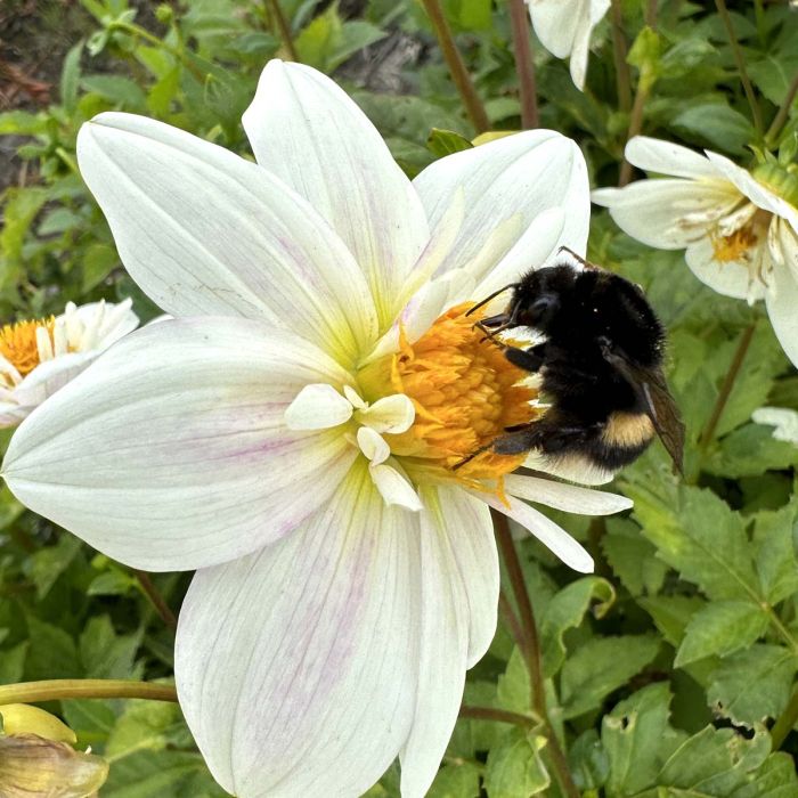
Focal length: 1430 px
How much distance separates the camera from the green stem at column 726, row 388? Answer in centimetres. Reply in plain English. The distance between the lens and the green stem at column 726, row 388 is 22.2 cm.
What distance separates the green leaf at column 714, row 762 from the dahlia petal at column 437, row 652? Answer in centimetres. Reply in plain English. Straight-line distance, the green leaf at column 714, row 762 to the dahlia petal at column 437, row 652: 6.3 cm.
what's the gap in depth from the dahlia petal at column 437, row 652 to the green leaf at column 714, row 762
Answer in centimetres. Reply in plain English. Along the depth axis, the green leaf at column 714, row 762 lies beyond the dahlia petal at column 437, row 652 by 4.6 cm.
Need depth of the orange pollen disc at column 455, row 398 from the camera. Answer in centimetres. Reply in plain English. The depth at the orange pollen disc at column 455, row 398 is 13.6 cm.
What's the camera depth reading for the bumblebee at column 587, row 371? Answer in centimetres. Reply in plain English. The bumblebee at column 587, row 371 lies at roughly 13.8 cm from the camera.
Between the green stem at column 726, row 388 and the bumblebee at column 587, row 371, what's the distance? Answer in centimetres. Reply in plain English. The direct distance between the green stem at column 726, row 388 and the bumblebee at column 587, row 371 works out to 9.0 cm.
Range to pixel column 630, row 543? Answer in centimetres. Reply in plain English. The camera sees pixel column 630, row 543 at a depth of 23.0 cm.
